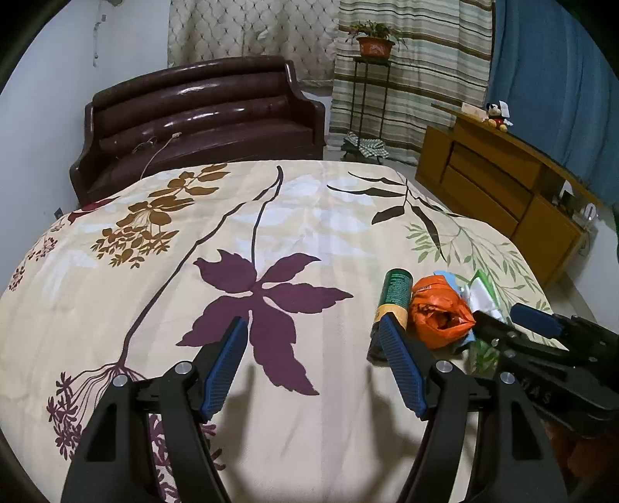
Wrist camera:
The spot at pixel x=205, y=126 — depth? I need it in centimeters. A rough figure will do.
About 150 centimeters.
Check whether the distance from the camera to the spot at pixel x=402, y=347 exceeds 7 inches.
No.
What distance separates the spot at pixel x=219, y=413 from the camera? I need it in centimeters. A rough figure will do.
Somewhere near 11 centimeters.
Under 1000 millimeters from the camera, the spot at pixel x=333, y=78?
No.
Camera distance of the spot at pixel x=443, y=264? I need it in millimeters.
Depth: 212 millimeters.
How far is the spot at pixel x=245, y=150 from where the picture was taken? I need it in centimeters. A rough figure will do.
It's about 142 centimeters away.
